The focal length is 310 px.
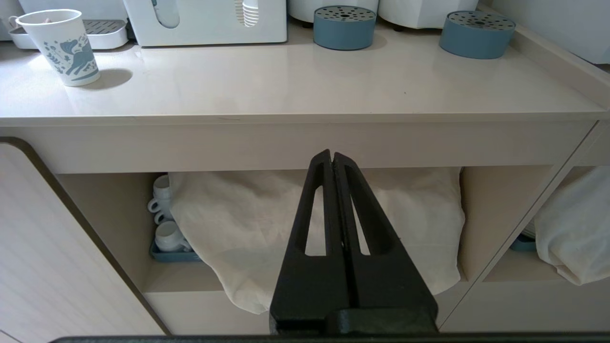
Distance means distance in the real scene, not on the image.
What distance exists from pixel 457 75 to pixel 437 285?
0.51 m

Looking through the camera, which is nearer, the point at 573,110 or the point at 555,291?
the point at 573,110

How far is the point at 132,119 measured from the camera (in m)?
0.41

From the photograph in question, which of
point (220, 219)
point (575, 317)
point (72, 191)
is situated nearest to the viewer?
point (72, 191)

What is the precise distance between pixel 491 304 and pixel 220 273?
73.1 cm

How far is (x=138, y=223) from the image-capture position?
28.57 inches

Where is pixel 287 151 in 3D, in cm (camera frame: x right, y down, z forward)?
(-2.8, -3.5, 45.7)

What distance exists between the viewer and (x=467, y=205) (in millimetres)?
763

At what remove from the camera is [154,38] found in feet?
1.85

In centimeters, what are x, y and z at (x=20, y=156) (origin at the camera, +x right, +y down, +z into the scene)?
(-40.7, -2.7, 43.8)

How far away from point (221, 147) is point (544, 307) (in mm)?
999

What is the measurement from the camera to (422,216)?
2.379 feet

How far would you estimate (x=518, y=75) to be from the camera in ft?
1.66

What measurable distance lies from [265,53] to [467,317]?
908 mm

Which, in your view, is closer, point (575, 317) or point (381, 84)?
point (381, 84)

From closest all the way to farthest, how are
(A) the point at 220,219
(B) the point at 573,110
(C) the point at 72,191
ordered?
(B) the point at 573,110
(C) the point at 72,191
(A) the point at 220,219

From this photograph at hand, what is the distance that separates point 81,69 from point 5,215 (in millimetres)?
287

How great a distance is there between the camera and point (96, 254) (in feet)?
1.97

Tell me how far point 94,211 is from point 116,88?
25.3 cm

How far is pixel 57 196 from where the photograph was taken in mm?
496

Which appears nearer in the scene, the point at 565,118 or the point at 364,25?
the point at 565,118

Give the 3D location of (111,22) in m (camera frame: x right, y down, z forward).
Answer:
(-0.380, -0.299, 0.600)

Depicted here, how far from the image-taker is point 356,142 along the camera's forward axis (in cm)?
44.9
